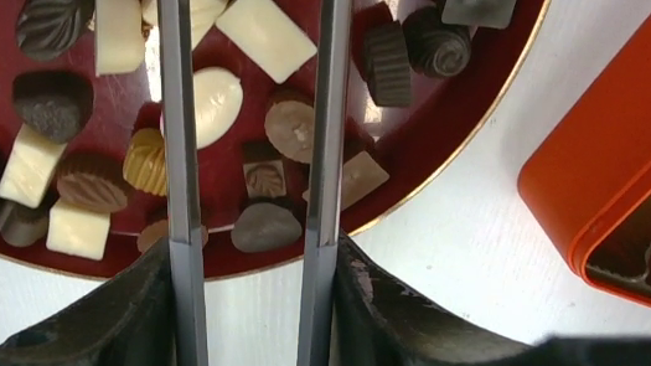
If the gripper is at the image centre, which way, left or right, must it move in the image to reach the orange gridded tin at column 650, row 180?
right
Where should a highlight box go to cover the orange gridded tin at column 650, row 180, right or left?
right
